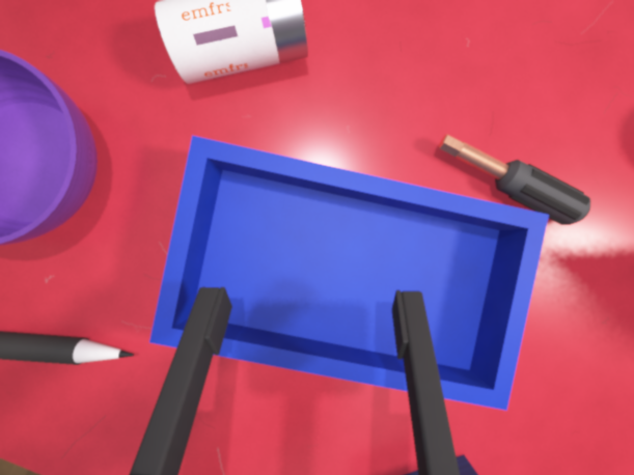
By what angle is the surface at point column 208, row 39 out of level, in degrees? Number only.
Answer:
36
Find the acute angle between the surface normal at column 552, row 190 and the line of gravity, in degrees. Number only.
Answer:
8
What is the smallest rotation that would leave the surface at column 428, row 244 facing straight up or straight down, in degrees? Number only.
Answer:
0
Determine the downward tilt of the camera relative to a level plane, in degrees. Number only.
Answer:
89
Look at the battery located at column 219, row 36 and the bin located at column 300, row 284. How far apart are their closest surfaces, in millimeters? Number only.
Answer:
32
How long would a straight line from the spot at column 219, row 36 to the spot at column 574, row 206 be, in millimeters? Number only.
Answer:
185
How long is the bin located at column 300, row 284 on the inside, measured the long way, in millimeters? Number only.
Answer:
146
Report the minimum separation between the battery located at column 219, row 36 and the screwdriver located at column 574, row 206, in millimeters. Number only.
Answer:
79
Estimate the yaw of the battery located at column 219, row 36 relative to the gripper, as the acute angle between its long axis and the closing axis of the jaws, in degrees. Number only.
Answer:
15
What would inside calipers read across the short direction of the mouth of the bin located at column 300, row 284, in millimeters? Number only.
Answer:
75
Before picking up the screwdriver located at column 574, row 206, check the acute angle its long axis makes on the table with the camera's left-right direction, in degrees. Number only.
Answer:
26
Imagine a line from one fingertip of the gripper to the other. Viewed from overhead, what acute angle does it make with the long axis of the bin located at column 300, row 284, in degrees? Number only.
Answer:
11
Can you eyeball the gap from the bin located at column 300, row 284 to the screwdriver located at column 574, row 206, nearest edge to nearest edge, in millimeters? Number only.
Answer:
8
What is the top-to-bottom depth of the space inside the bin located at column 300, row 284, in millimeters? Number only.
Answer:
24
